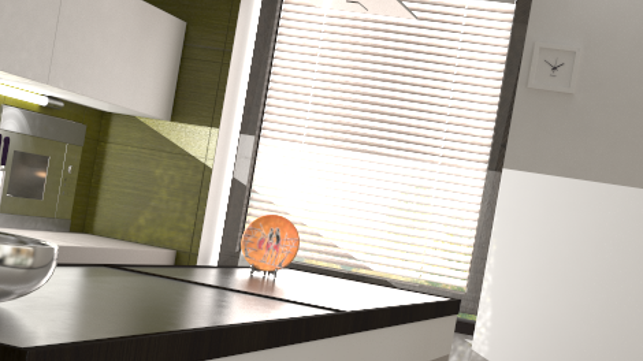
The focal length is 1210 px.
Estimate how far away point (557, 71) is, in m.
4.68
